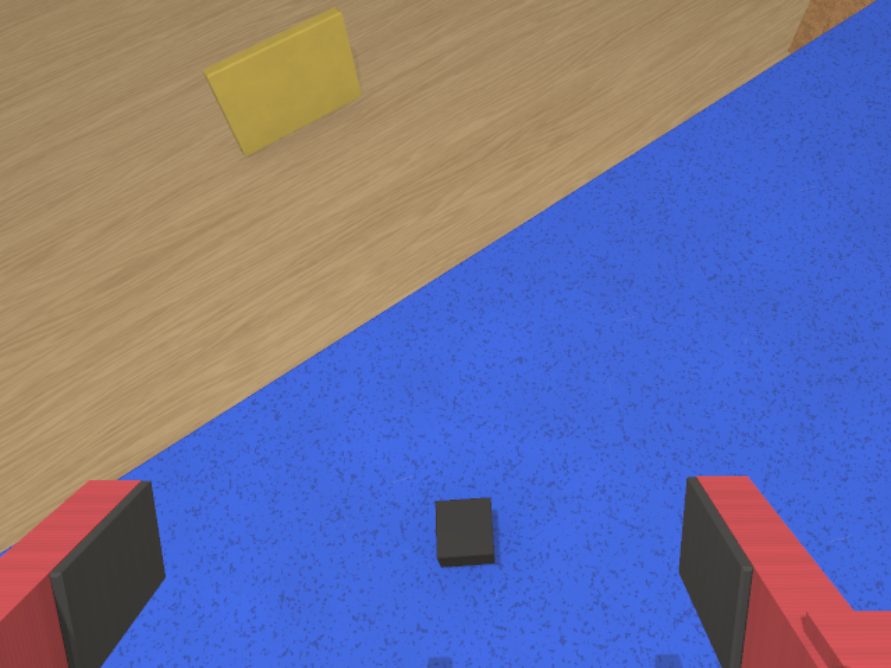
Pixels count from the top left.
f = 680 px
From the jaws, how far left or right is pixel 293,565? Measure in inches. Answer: left by 4.0 inches
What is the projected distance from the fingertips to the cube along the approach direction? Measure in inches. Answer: 9.1 inches
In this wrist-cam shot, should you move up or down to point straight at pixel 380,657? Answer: down
